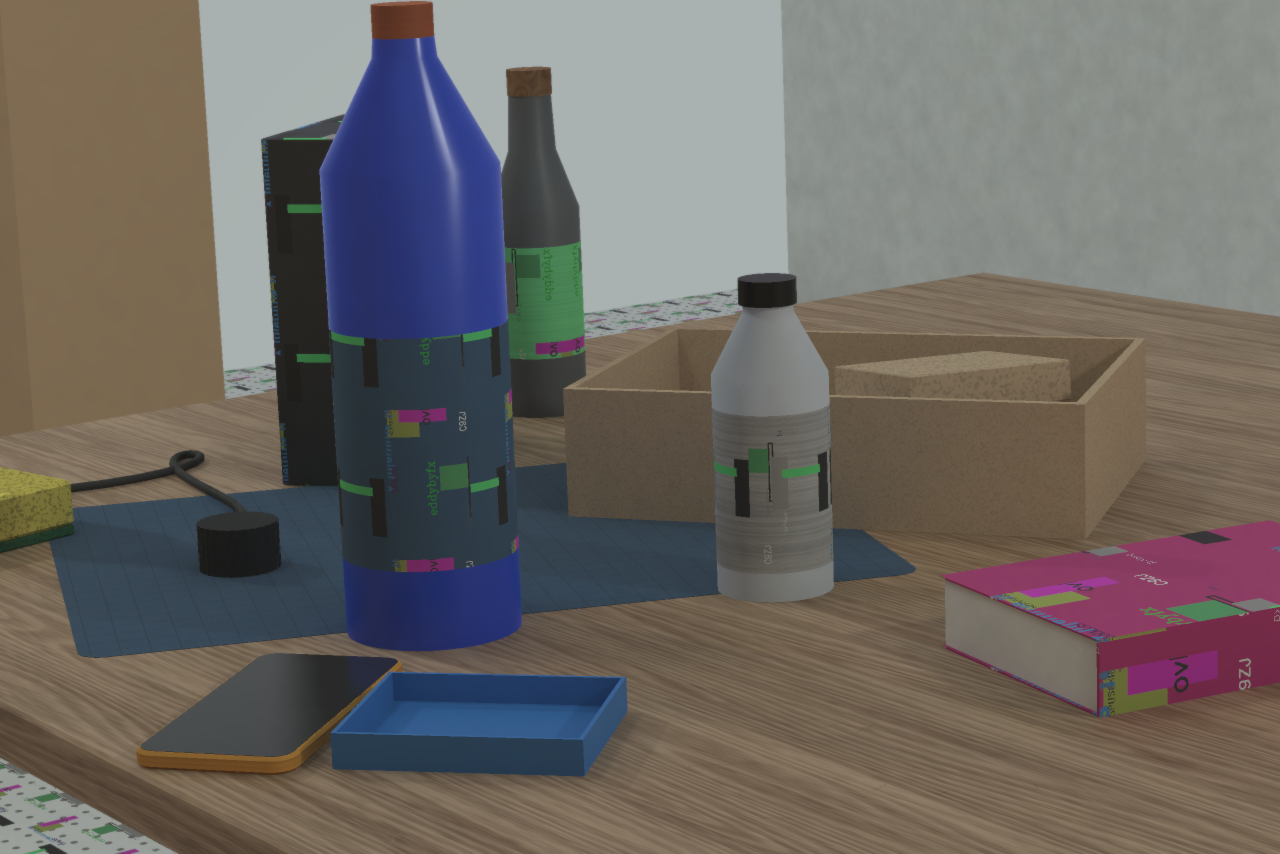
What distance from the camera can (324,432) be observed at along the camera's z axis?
180.3 centimetres

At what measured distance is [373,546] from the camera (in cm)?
144.5

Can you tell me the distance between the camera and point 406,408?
142.3cm

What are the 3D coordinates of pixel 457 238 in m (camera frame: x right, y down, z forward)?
(-0.087, -0.090, 1.413)

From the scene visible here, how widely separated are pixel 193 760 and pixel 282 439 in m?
0.552

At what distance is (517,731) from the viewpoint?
51.49 inches

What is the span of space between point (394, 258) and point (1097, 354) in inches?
21.60

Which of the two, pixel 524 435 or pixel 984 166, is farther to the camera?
pixel 984 166

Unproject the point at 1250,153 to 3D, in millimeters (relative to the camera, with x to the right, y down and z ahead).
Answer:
(1204, -540, 5850)

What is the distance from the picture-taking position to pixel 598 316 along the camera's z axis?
23.604ft

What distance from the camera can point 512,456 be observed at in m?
1.466

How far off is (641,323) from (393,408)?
565.7cm

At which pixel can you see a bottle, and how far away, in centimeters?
(419,354), 141.8 centimeters

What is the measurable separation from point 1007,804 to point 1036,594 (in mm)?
196

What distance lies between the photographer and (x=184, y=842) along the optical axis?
125.4 cm

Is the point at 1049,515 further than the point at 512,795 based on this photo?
Yes

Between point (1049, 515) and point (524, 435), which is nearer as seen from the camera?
point (1049, 515)

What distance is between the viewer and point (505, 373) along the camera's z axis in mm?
1452
